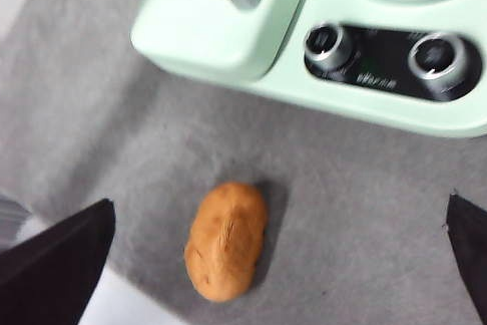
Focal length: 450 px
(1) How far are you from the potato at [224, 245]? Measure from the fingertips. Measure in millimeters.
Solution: about 239 millimeters
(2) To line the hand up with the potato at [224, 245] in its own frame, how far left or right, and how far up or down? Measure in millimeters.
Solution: left by 43 millimeters and down by 153 millimeters
